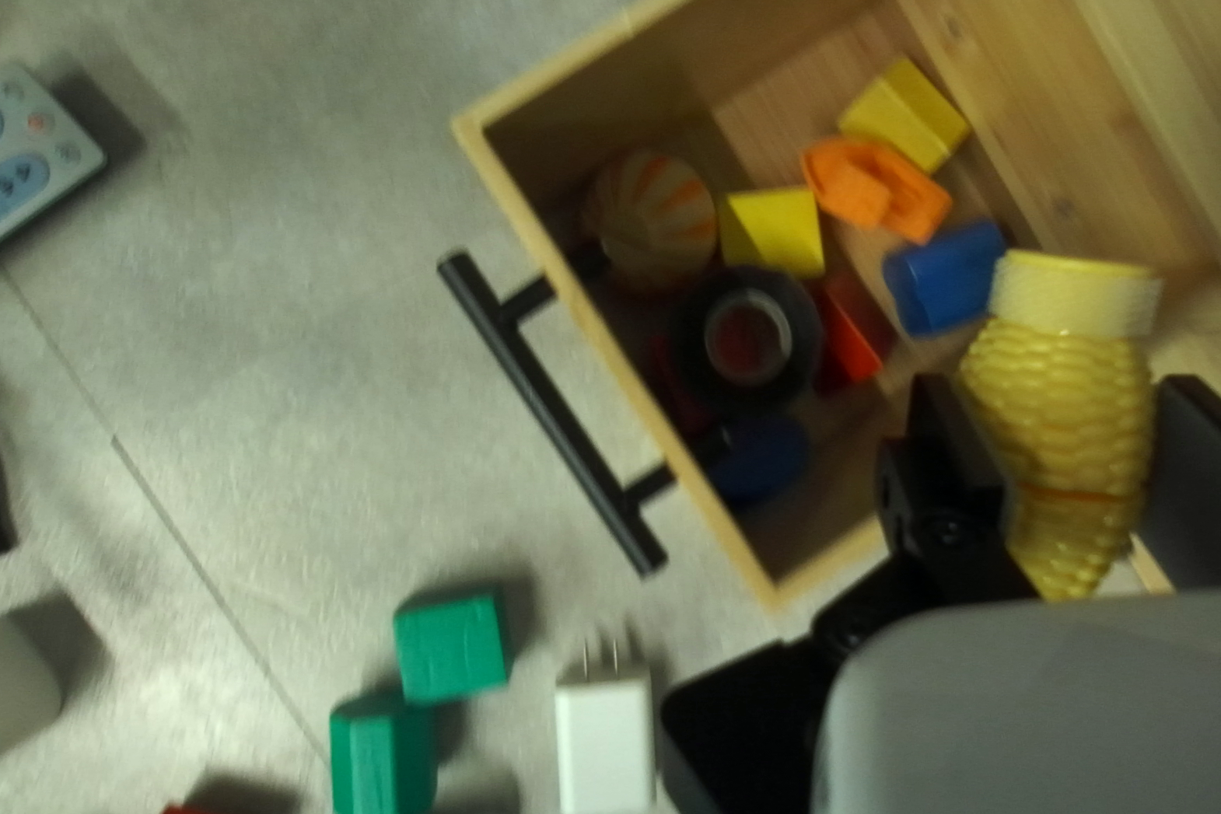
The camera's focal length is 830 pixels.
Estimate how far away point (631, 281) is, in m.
0.318
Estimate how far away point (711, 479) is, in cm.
31.4
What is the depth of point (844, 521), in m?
0.242
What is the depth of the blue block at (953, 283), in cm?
33.4
